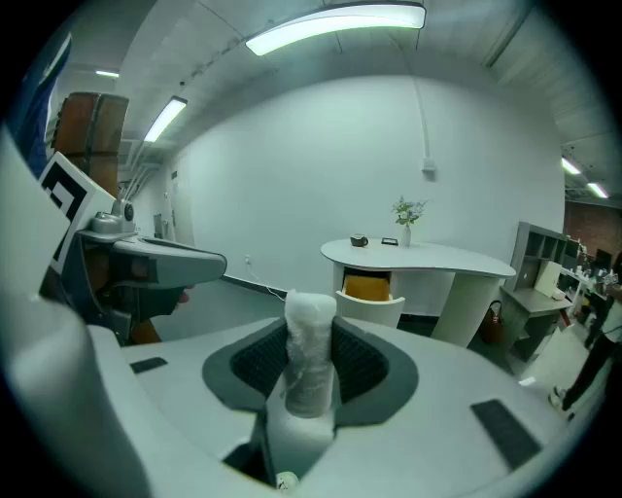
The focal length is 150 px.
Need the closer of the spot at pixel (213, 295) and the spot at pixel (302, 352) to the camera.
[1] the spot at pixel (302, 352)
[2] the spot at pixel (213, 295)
1

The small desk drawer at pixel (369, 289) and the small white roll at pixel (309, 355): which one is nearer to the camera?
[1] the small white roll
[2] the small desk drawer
1

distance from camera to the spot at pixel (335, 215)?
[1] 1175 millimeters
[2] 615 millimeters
1

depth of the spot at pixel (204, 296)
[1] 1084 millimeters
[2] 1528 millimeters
2

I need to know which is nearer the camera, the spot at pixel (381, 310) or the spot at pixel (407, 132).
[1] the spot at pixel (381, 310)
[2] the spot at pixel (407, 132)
1

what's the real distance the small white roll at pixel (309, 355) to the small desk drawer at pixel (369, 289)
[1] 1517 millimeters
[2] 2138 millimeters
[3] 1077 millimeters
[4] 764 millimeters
4

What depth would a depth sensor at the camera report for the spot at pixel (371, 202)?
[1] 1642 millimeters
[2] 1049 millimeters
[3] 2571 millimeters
2

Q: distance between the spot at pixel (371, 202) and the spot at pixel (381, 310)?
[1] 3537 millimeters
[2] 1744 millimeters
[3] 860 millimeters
3

